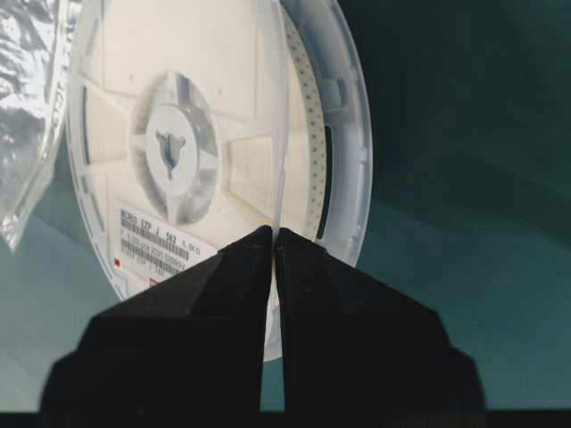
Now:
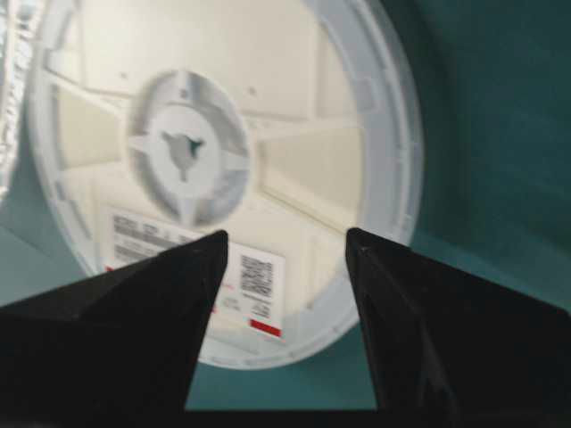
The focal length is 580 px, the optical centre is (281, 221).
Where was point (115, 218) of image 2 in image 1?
[122, 212]
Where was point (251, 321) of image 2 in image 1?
hidden
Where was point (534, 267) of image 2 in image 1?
[504, 260]
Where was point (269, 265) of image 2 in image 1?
hidden
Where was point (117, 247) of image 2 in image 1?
[122, 240]
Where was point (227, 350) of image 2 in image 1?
hidden
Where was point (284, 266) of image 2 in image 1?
hidden
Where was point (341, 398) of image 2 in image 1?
hidden
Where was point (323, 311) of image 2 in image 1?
hidden
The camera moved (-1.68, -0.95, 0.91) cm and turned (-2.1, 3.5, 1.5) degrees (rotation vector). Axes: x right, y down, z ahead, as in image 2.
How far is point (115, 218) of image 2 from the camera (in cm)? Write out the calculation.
Same point in image 1: (122, 212)
Lens distortion: small
Corrected for the turn = (122, 212) rotated by (2.1, -3.5, -1.5) degrees = (83, 195)
Shift in x = 83 - 115 = -32 px
Pixels from centre = 83 - 281 = -198 px
Depth = (focal length * move right - pixels from centre * move ahead) / shift = (580 * (-1.68) - (-198) * 0.91) / (-32) = (-974.4 - (-180.18)) / (-32) = -794.22 / (-32) = 24.8 cm
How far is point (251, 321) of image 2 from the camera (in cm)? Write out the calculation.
Same point in image 1: hidden, so can't triangulate
Depth by eye ≈ 21.8 cm
